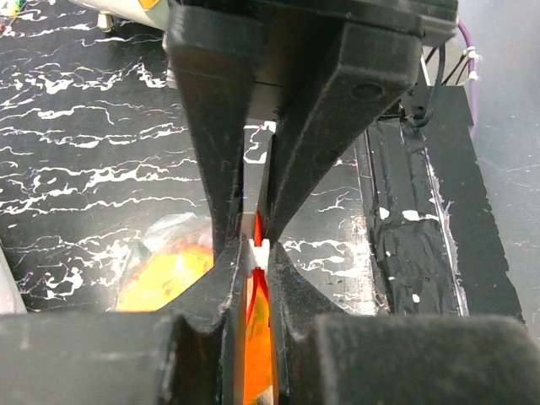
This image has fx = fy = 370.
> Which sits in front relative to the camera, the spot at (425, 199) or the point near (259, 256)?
The point near (259, 256).
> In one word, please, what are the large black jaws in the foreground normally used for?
Gripping
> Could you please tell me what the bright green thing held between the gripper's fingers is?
It's red and white, not green.
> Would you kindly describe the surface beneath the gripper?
It is a black surface with white, marble-like veins.
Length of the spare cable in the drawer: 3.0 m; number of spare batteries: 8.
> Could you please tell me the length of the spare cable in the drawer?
The spare cable in the drawer is 3.0 m long.
